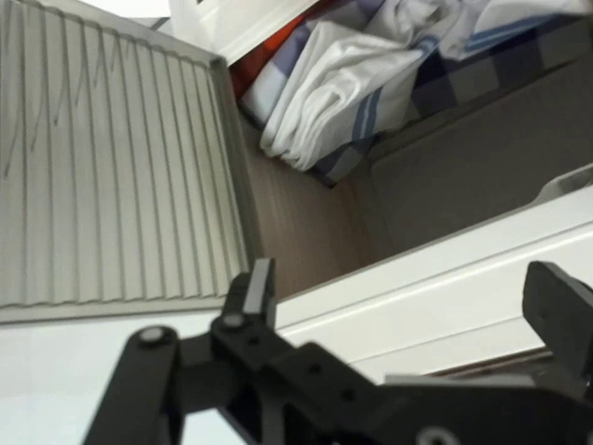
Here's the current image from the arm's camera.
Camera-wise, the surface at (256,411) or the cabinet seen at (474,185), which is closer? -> surface at (256,411)
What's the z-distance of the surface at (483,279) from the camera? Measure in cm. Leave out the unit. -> 21.9
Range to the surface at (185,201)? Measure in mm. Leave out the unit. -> 298
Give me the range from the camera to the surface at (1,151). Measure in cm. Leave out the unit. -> 23.7
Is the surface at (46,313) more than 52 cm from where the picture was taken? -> no
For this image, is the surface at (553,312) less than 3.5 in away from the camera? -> no
